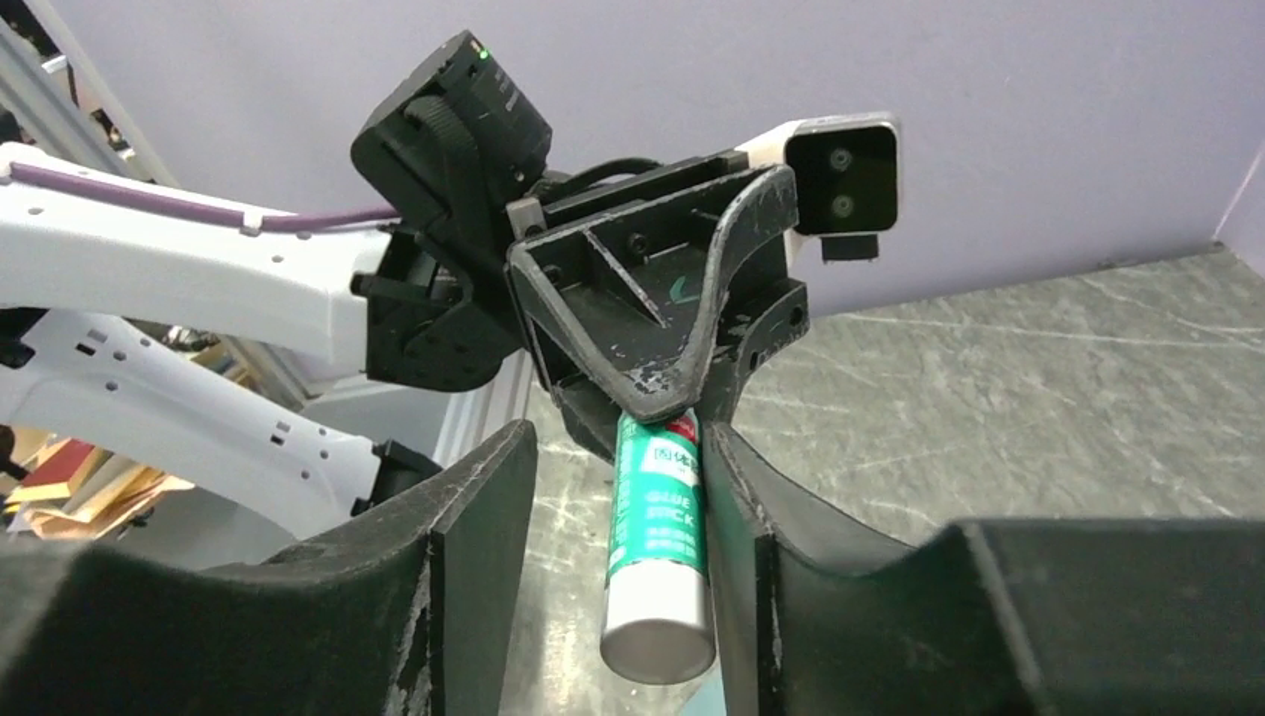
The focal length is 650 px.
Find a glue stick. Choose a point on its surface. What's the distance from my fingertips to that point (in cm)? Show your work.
Where the fingertips would meet: at (619, 436), depth: about 14.9 cm
Glue stick: at (657, 625), depth: about 10.4 cm
Ahead = object depth - fingertip depth = 10.4 - 14.9 = -4.5 cm
Right of the fingertips: about 0.8 cm
Down from the fingertips: about 2.5 cm
Distance = sqrt(ahead^2 + right^2 + down^2) = sqrt((-4.5)^2 + 0.8^2 + 2.5^2) = 5.2 cm
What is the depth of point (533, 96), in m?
0.548
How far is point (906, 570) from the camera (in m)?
0.042
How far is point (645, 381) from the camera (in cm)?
14.8
